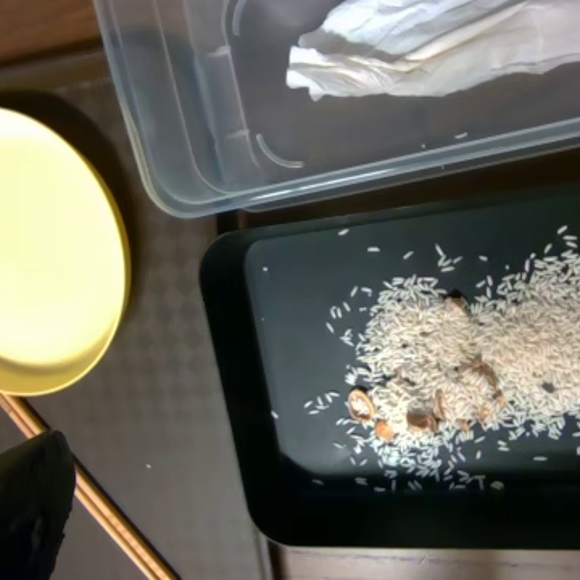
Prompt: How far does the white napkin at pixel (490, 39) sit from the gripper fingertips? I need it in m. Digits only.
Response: 0.224

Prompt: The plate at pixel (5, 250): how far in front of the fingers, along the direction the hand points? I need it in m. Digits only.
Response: 0.255

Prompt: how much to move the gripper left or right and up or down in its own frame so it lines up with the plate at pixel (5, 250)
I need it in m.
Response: left 0.216, down 0.051

